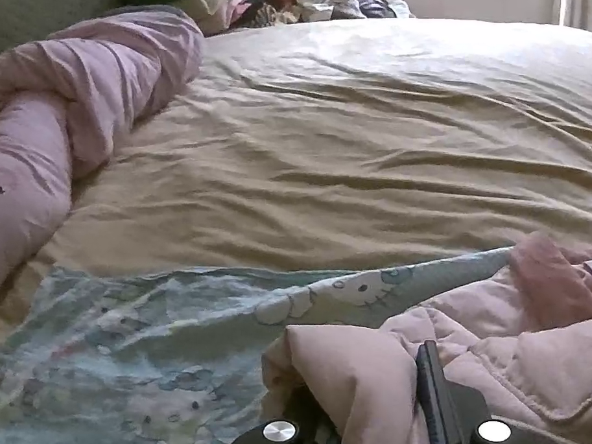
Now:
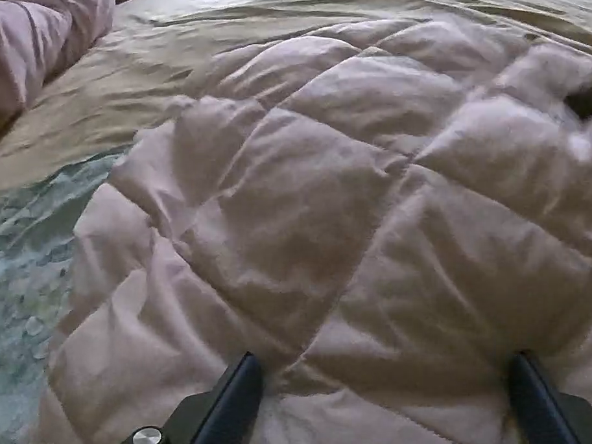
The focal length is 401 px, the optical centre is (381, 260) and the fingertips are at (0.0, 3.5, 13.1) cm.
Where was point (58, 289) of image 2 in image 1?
[191, 421]
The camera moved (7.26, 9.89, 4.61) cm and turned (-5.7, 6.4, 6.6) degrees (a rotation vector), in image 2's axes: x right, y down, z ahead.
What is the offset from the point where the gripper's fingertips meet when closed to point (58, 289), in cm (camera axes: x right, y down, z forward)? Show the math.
In image 1: (191, 421)
Lens distortion: too large to triangulate
Depth by eye ~ 22.3 cm
Right of the camera ~ -23.9 cm
Down from the camera ~ 2.1 cm
Offset = (right, down, depth) - fingertips = (-23.9, 2.1, 22.3) - (0.0, 3.5, 13.1) = (-23.9, -1.4, 9.2) cm
If I closed now, would that point be between the fingertips? no
